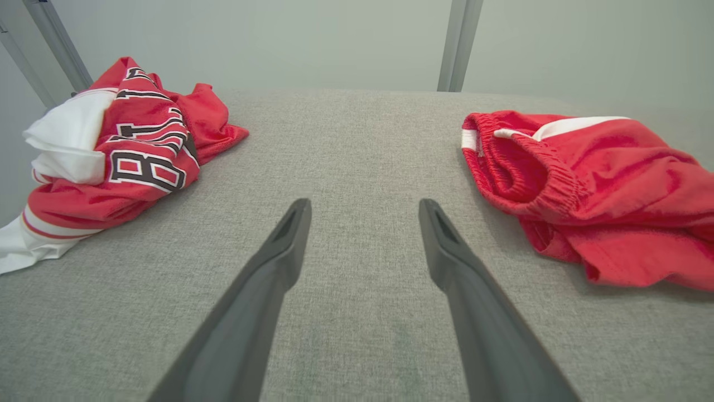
> I want to know how far the spot at pixel (324,14) is from the camera. Give it in inches. Return JSON.
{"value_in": 24.0}
> I want to know how far the spot at pixel (292,103) is from the camera. Give it in inches. Return JSON.
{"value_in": 14.4}
> I want to know how far the spot at pixel (540,215) is from the camera. Give it in inches. Return JSON.
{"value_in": 6.3}
> I want to know how far the spot at pixel (136,209) is from the camera. Give it in inches. Return JSON.
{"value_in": 7.8}
> I want to know how far the spot at pixel (391,379) is from the camera. Give it in inches. Return JSON.
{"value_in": 5.3}
> I want to know how far the spot at pixel (294,309) is from the camera. Give it in inches. Return JSON.
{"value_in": 6.2}
